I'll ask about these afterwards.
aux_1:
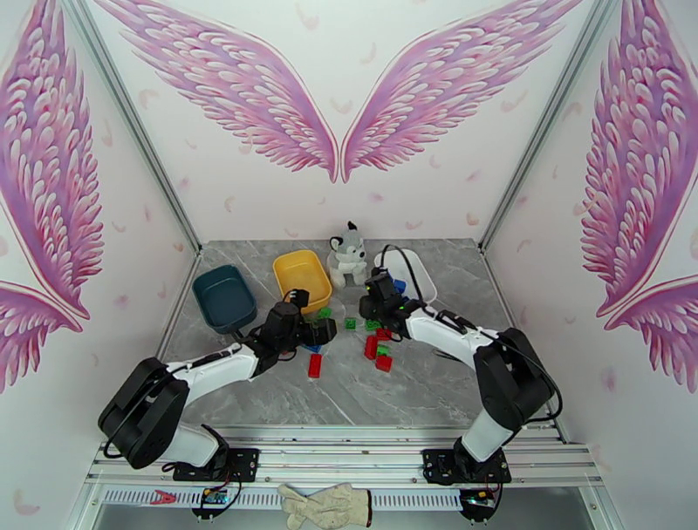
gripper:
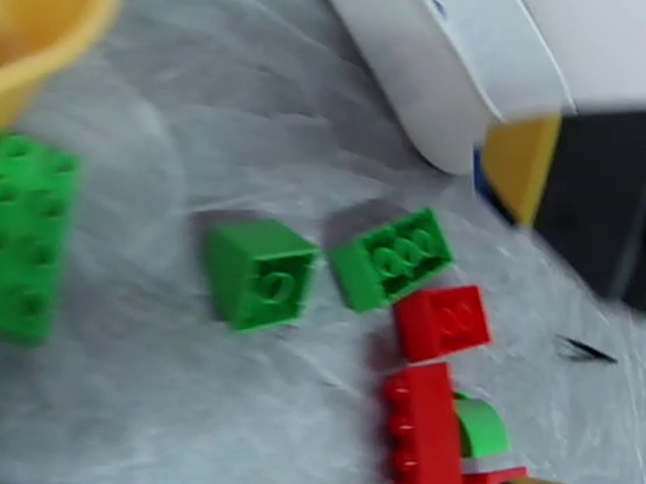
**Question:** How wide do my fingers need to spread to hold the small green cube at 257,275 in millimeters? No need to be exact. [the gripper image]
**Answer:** 40

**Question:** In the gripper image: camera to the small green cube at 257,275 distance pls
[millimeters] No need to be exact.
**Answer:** 214

